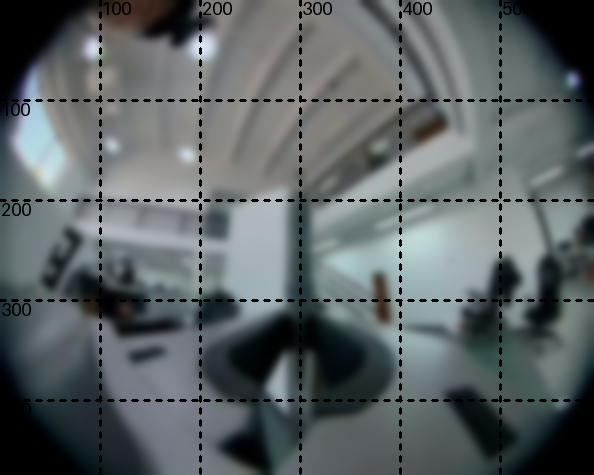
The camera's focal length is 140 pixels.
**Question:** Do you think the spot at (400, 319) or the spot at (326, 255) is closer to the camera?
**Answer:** the spot at (400, 319)

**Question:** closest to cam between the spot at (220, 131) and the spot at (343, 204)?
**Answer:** the spot at (343, 204)

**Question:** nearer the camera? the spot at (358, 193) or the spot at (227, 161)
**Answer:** the spot at (358, 193)

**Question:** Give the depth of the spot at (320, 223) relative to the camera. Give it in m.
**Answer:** 2.84 metres

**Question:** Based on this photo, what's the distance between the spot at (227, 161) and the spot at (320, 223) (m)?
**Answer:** 5.07 metres

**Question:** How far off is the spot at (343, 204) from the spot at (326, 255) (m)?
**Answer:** 2.31 metres

